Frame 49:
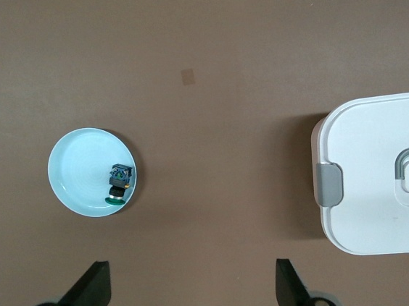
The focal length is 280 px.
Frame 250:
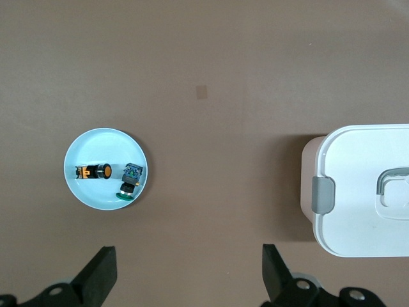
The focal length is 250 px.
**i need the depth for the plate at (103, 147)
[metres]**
I'd estimate 0.563 metres.

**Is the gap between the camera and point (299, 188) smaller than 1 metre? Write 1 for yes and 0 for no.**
1

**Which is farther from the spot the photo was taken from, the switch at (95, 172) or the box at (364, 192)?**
The switch lies farther out.

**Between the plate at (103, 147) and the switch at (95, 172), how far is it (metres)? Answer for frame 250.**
Best guess: 0.063 metres.

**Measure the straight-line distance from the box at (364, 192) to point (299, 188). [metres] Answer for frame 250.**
Best guess: 0.165 metres.

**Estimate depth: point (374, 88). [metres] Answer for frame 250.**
Estimated at 0.561 metres.

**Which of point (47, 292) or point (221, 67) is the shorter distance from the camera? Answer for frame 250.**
It looks like point (47, 292) is nearer.

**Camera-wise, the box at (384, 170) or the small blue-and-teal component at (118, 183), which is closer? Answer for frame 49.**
Should be the box.

